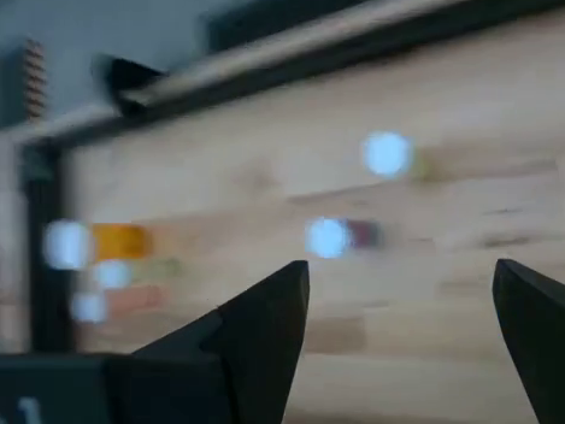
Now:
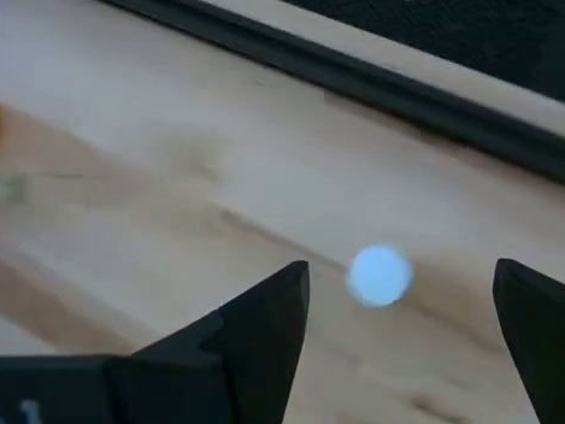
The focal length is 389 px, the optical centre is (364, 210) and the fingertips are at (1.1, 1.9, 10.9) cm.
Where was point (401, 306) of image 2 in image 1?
[434, 182]
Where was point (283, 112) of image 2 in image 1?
[295, 110]
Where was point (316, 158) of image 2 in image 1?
[329, 125]
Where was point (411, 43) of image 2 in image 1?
[330, 10]
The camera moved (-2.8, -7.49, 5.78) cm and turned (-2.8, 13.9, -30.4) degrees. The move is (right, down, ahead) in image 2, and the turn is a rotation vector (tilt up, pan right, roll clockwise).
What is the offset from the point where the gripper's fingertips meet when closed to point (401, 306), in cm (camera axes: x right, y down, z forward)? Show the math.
In image 1: (434, 182)
Lens distortion: small
Corrected for the turn = (434, 182) rotated by (2.8, -13.9, 30.4) degrees = (353, 179)
Shift in y = 179 - 306 = -127 px
Pixels from centre = 179 - 210 = -31 px
Depth = (focal length * move down - pixels from centre * move ahead) / shift = (389 * (-7.49) - (-31) * 5.78) / (-127) = (-2913.61 - (-179.18)) / (-127) = -2734.43 / (-127) = 21.5 cm
Right of the camera = (x - centre x) * depth / focal length = (401 - 364) * 21.5 / 389 = 2.0 cm
Down from the camera = (y - centre y) * depth / focal length = (306 - 210) * 21.5 / 389 = 5.3 cm
Offset = (right, down, depth) - fingertips = (2.0, 5.3, 21.5) - (1.1, 1.9, 10.9) = (0.9, 3.4, 10.6) cm
Between the fingers? no
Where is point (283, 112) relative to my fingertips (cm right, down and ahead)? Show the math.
In image 1: (295, 110)
Lens distortion: small
Corrected for the turn = (295, 110) rotated by (2.8, -13.9, 30.4) degrees = (266, 35)
Shift in y = 35 - 112 = -77 px
Pixels from centre = 35 - 210 = -175 px
Depth = (focal length * move down - pixels from centre * move ahead) / shift = (389 * (-7.49) - (-175) * 5.78) / (-77) = (-2913.61 - (-1011.5)) / (-77) = -1902.11 / (-77) = 24.7 cm
Right of the camera = (x - centre x) * depth / focal length = (283 - 364) * 24.7 / 389 = -5.1 cm
Down from the camera = (y - centre y) * depth / focal length = (112 - 210) * 24.7 / 389 = -6.2 cm
Offset = (right, down, depth) - fingertips = (-5.1, -6.2, 24.7) - (1.1, 1.9, 10.9) = (-6.2, -8.1, 13.8) cm
Between the fingers? no
